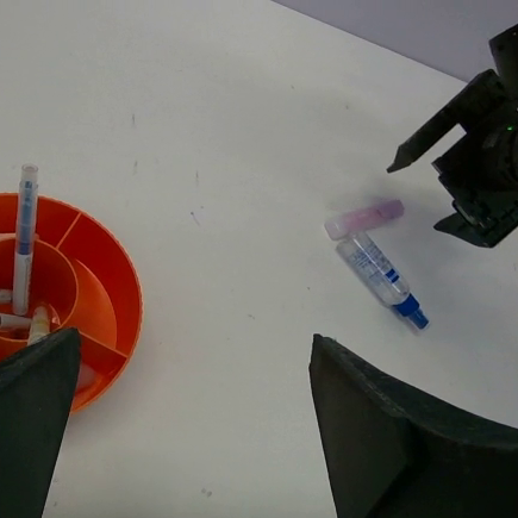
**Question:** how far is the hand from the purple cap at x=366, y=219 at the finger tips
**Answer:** Something like 448 mm.

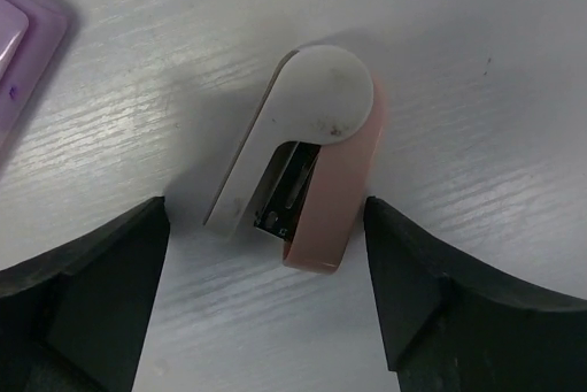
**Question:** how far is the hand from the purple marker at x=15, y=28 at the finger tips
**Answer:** Something like 91 mm.

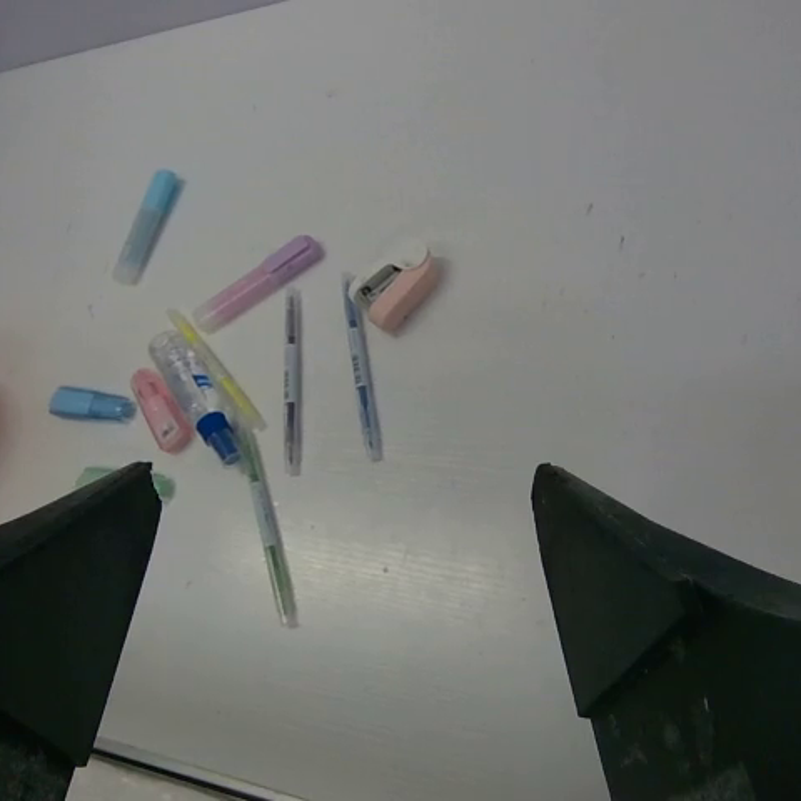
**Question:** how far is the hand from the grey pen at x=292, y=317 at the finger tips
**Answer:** Something like 374 mm.

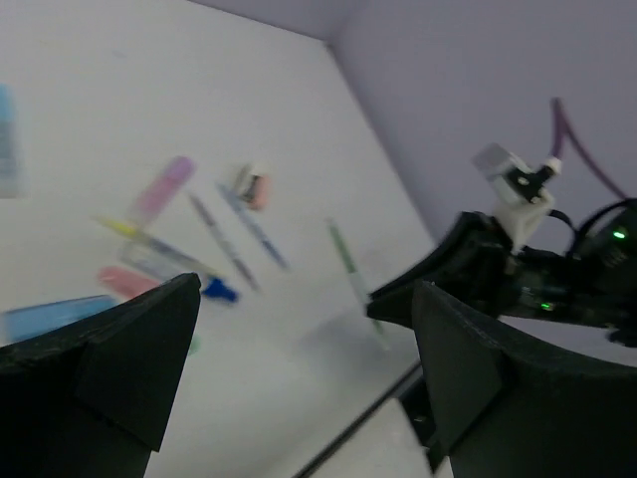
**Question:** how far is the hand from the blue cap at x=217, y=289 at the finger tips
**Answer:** Something like 297 mm.

